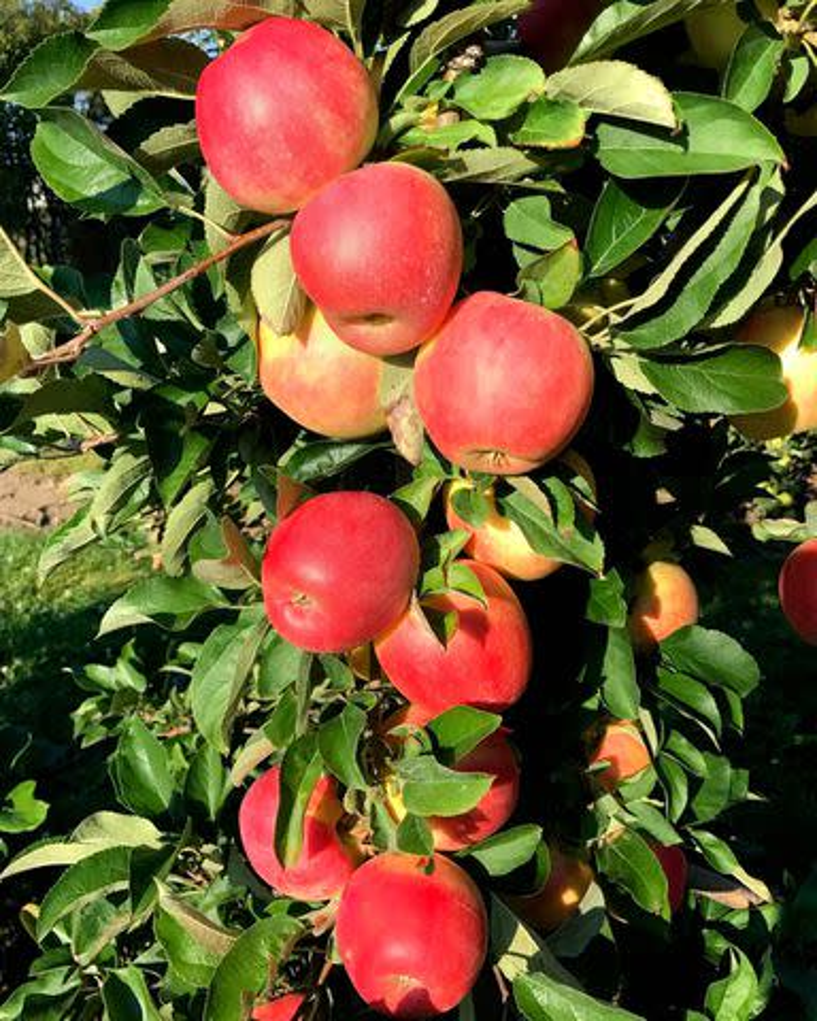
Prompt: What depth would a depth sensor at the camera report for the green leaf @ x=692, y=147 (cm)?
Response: 68.9

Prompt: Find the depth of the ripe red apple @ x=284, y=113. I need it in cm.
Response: 65.5

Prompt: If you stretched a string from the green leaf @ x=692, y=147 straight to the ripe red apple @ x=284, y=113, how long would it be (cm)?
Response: 17.2

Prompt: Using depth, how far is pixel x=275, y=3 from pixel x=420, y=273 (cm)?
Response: 13.5

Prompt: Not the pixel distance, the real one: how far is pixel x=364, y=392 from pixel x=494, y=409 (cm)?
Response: 7.9

